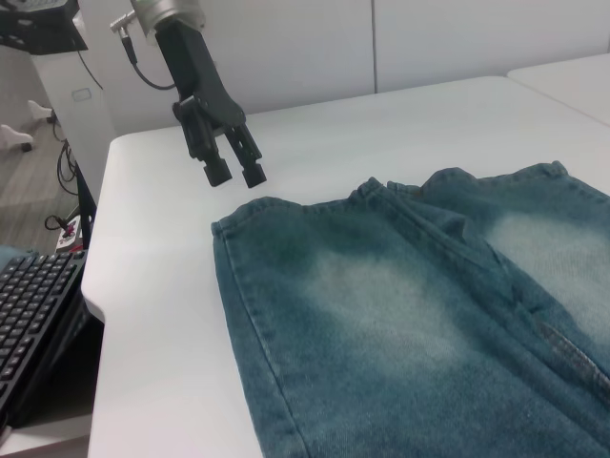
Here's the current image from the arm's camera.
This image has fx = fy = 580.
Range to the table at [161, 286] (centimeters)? 47.6
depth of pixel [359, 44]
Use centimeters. 83.0
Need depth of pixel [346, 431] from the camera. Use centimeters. 32.2
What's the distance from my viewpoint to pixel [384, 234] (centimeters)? 50.5
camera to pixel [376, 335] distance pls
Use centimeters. 39.0
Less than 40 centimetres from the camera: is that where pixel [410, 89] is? Nope
